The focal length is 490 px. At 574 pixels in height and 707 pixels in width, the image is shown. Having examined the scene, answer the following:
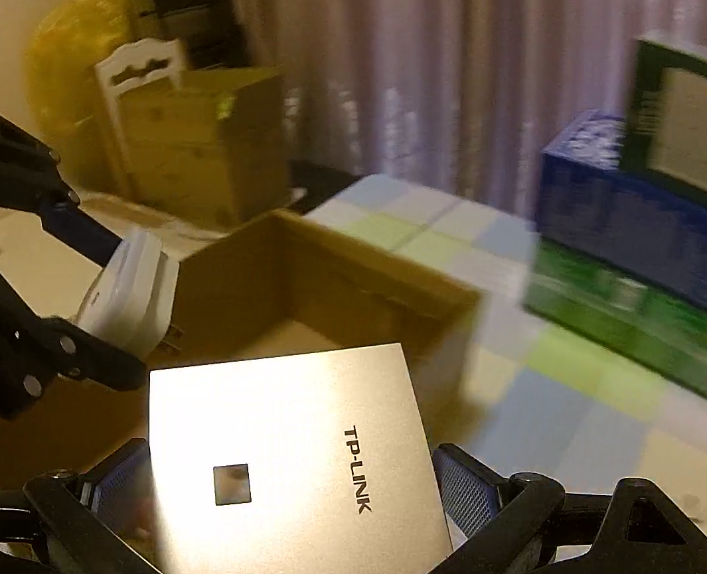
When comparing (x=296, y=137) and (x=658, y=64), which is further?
(x=296, y=137)

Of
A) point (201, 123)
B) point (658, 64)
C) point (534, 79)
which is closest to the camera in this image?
point (658, 64)

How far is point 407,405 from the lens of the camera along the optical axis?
5.35 inches

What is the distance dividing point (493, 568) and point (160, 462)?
92 millimetres

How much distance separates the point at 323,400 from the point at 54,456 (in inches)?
12.15

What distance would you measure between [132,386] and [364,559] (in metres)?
0.122

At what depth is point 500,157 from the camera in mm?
1500

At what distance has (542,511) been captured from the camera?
0.078m

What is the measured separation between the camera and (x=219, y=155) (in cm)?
115.8

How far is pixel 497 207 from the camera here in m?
1.598

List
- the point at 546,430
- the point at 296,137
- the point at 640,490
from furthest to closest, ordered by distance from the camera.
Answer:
the point at 296,137 > the point at 546,430 > the point at 640,490

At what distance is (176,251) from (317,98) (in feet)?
3.065

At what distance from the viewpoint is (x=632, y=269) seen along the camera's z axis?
429mm

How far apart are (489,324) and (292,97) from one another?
5.186ft

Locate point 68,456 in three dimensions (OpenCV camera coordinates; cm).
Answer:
(-22.6, 13.4, 33.4)

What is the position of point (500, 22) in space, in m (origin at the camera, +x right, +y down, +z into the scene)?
(0.435, -0.754, 1.238)

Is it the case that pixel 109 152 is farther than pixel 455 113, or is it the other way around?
pixel 455 113

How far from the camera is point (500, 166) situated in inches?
59.66

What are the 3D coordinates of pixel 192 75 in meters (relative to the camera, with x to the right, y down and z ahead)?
(-0.474, -0.661, 1.378)

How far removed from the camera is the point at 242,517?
0.112 meters

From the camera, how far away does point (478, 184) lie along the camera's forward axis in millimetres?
1563

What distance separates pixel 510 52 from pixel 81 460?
1435 mm

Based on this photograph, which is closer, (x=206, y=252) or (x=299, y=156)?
(x=206, y=252)
